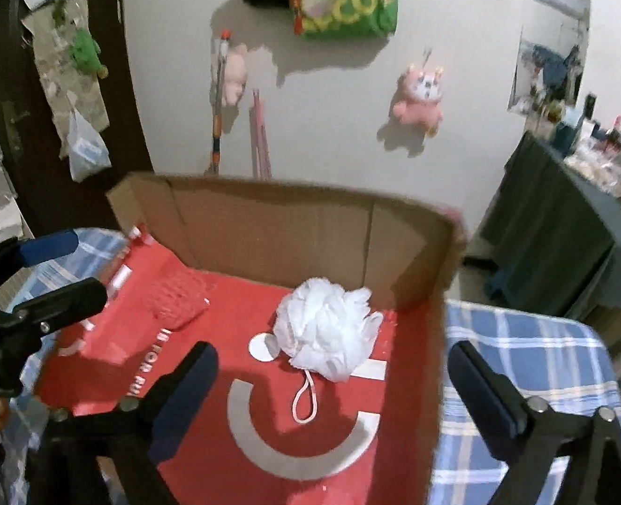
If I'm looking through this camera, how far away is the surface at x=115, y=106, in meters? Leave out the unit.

1.076

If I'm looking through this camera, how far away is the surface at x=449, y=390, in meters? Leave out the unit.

0.231

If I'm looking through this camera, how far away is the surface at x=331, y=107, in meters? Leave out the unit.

1.016

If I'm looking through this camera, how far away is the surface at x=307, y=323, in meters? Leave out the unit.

0.226

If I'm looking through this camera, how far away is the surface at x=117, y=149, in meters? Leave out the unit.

1.189

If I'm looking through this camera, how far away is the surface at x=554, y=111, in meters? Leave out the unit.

0.640

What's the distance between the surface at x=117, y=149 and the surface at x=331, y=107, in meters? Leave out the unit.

1.103

